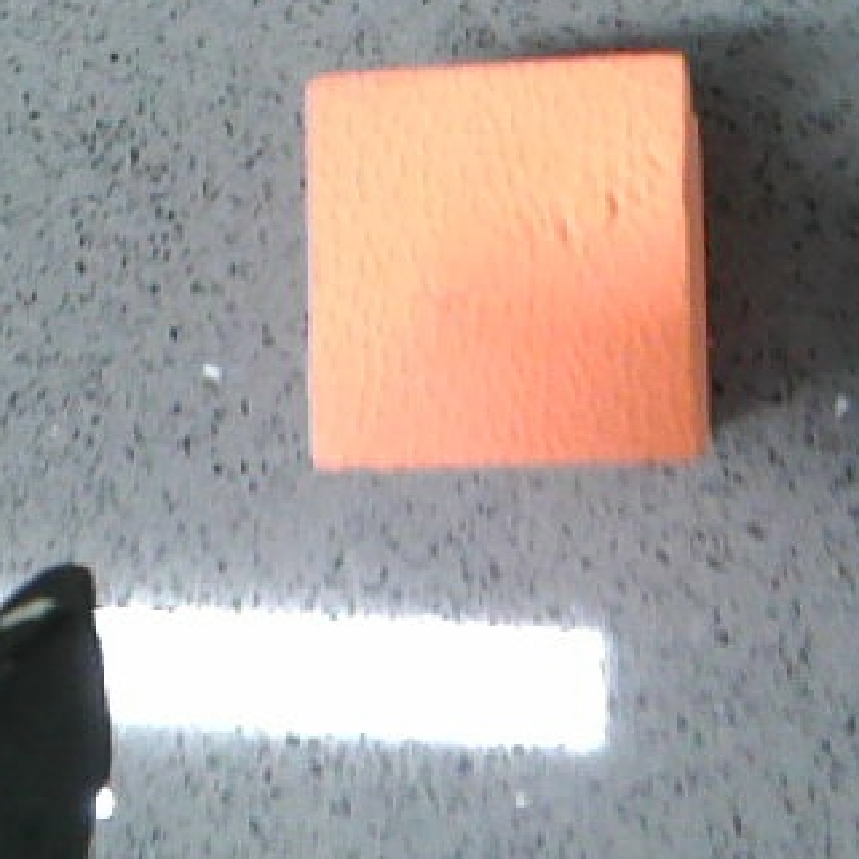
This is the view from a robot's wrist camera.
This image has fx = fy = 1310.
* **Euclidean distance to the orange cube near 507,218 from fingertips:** 95 mm.
